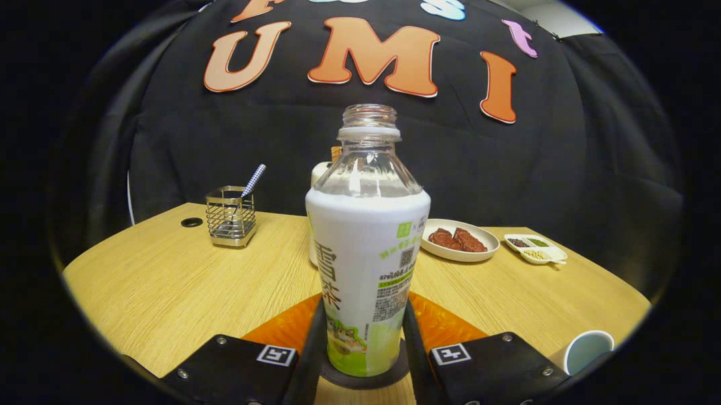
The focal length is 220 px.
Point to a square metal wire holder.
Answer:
(231, 215)

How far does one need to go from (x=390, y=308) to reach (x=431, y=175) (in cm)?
53.4

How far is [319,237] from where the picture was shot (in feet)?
0.300

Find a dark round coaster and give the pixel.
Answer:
(360, 383)

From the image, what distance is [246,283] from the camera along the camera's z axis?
0.793 feet

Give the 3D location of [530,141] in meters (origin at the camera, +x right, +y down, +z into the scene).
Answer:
(0.608, -0.255, 0.586)

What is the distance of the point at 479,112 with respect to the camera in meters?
0.542

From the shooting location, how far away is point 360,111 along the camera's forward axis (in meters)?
0.090

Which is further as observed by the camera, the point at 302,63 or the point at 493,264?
the point at 302,63

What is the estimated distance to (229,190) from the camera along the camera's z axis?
0.365 meters

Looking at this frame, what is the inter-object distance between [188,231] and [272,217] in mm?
190

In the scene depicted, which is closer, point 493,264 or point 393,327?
point 393,327

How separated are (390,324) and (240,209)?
0.322 meters

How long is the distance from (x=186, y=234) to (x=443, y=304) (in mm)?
458

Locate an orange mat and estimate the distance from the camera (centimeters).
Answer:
[443,326], 9.3 centimeters

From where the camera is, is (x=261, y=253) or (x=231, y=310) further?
(x=261, y=253)

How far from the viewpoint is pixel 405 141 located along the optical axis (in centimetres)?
54.6

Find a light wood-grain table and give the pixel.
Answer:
[165, 290]

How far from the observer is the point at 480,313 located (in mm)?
221

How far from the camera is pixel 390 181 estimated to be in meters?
0.087

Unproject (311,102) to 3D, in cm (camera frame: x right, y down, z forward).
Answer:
(-12.5, -29.3, 49.6)
